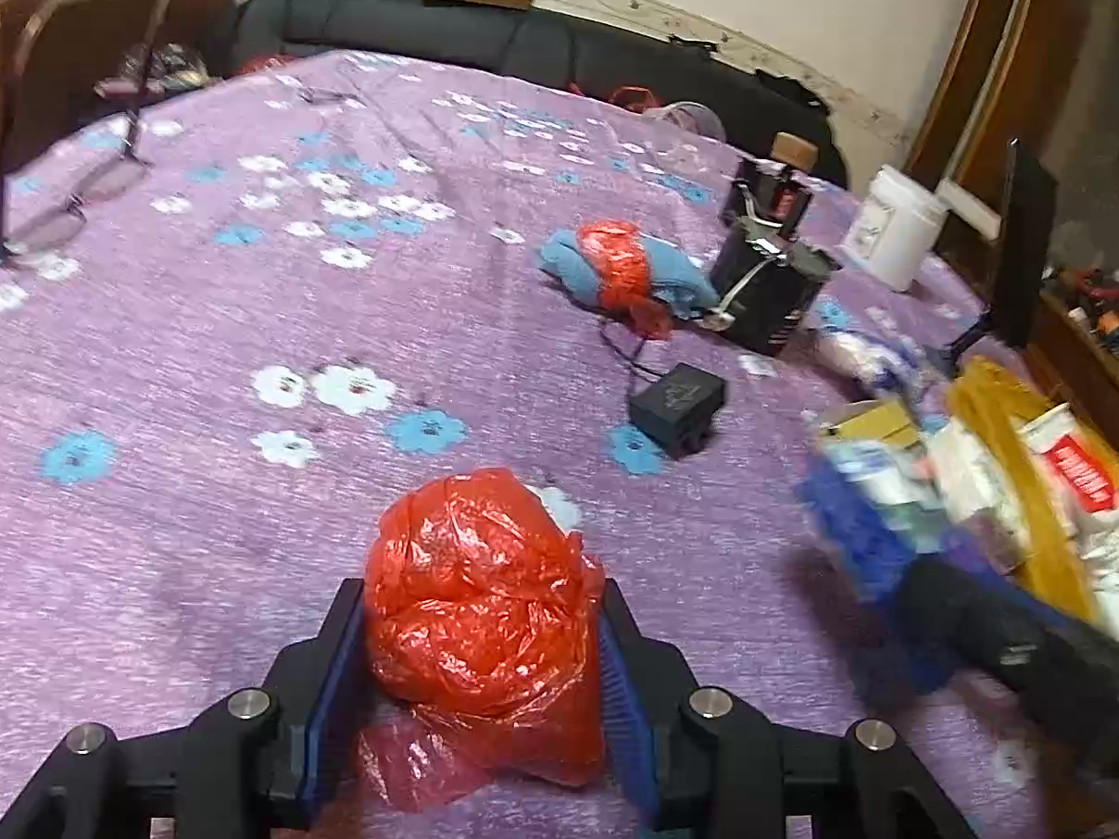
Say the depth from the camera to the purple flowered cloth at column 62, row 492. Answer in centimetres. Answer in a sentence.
In camera coordinates, the purple flowered cloth at column 62, row 492 has a depth of 12.6 centimetres.
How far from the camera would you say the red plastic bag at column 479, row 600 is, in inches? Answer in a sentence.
The red plastic bag at column 479, row 600 is at a depth of 4.0 inches.
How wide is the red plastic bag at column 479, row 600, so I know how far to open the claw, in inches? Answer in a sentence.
The estimated width of the red plastic bag at column 479, row 600 is 1.7 inches.
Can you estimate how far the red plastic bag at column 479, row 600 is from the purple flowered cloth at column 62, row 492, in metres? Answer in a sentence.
distance from the purple flowered cloth at column 62, row 492 to the red plastic bag at column 479, row 600 is roughly 0.118 metres
